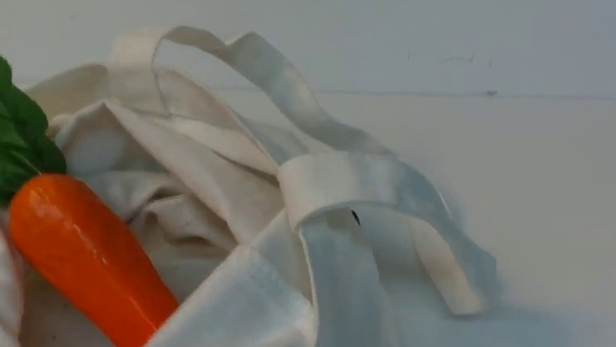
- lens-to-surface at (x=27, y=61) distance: 54.7 cm
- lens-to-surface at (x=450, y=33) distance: 54.9 cm
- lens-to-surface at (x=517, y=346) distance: 33.9 cm
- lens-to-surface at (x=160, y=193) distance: 35.5 cm
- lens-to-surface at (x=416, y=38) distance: 55.0 cm
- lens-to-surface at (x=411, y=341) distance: 33.8 cm
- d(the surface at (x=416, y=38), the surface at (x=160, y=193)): 26.7 cm
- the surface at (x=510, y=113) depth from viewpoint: 53.8 cm
